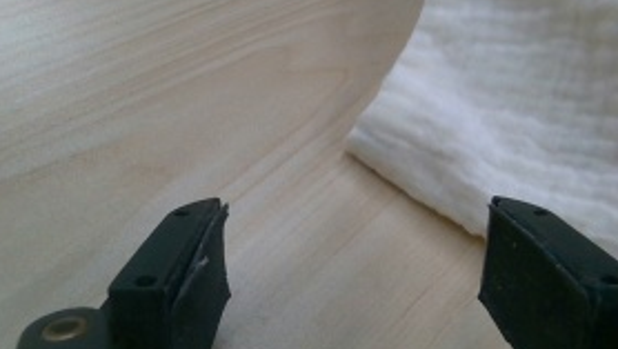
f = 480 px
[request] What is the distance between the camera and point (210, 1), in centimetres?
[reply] The depth is 19.3 cm.
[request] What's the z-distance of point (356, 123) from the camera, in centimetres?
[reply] The camera is 17.1 cm from point (356, 123).
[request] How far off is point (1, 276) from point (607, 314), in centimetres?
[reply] Around 12.3 cm, point to point.
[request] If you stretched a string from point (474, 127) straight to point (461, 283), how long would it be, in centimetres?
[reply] ~6.5 cm
